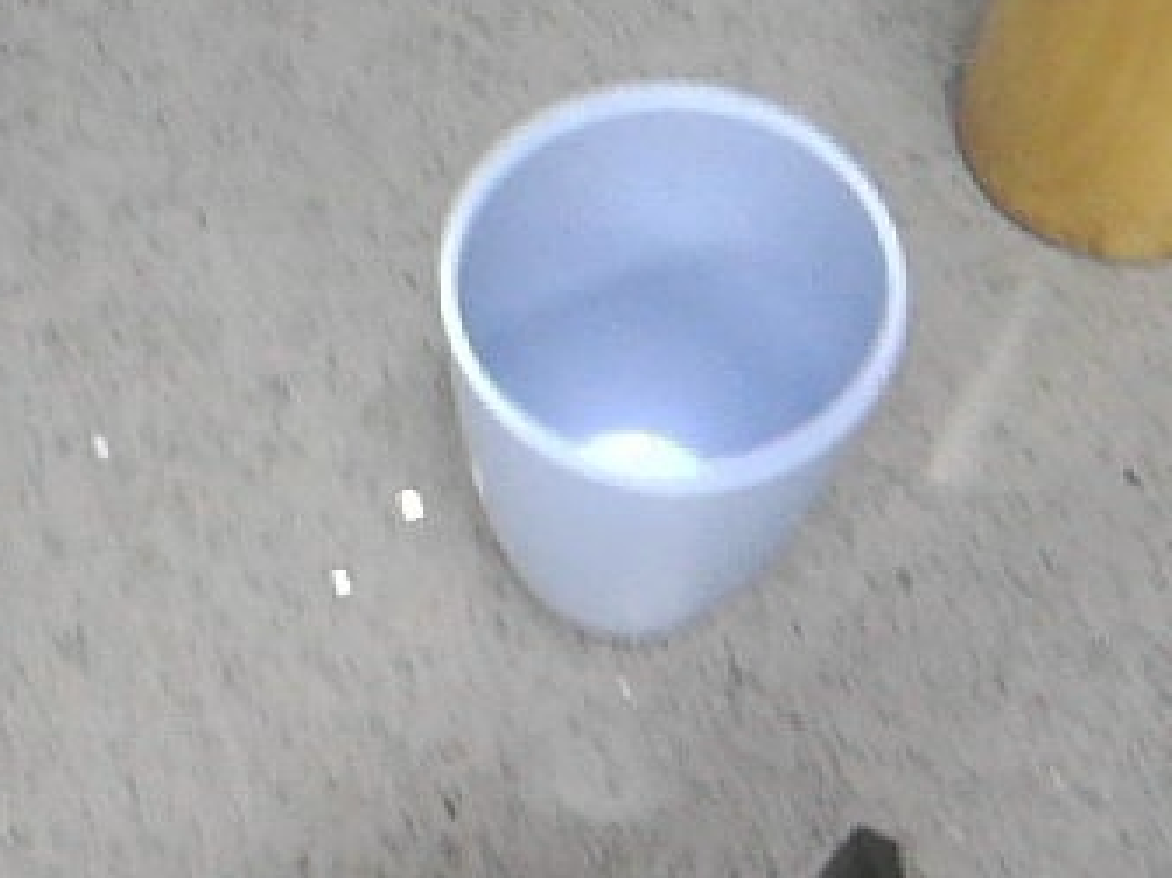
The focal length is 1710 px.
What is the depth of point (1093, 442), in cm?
39.7
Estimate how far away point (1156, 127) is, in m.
0.371
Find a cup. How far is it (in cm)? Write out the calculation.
Pixel: (673, 264)
Edges: (619, 90), (743, 582)
Span in pixels = √((743 - 619)² + (582 - 90)²) = 507 px
Real span ≈ 9.4 cm
Distance = focal length · real span / span in pixels = 1710 · 9.4 / 507 = 31.7 cm
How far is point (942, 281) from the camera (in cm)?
41.2
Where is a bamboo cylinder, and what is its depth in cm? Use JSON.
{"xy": [1170, 40], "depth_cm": 34.9}
